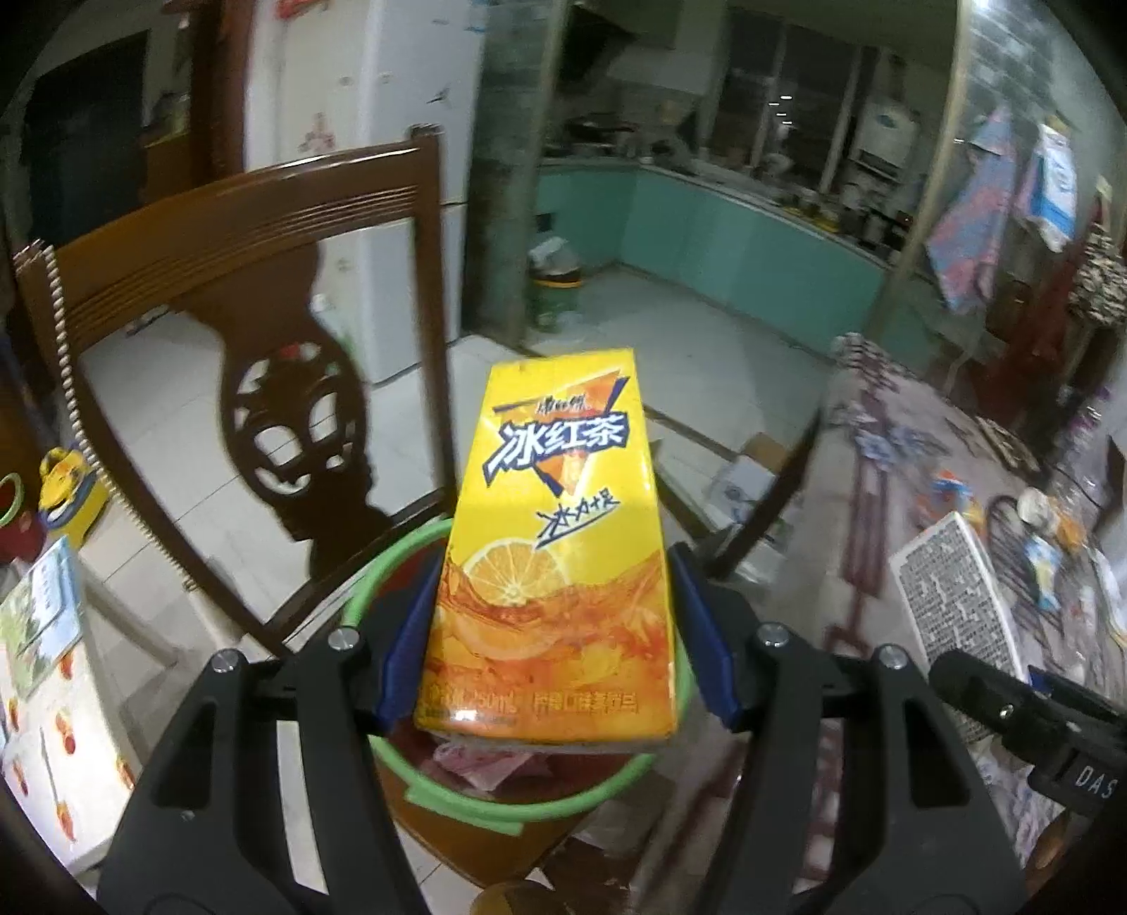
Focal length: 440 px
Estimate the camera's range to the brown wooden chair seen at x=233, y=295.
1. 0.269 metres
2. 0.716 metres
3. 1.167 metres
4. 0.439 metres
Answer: 1
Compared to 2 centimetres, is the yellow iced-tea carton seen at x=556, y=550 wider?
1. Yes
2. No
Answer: 1
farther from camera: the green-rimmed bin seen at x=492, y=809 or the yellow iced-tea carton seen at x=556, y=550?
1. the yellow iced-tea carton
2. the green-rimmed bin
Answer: 2
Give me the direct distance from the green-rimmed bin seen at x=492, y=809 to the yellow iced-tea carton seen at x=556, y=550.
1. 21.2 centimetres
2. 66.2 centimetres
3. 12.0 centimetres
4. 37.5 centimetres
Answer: 1
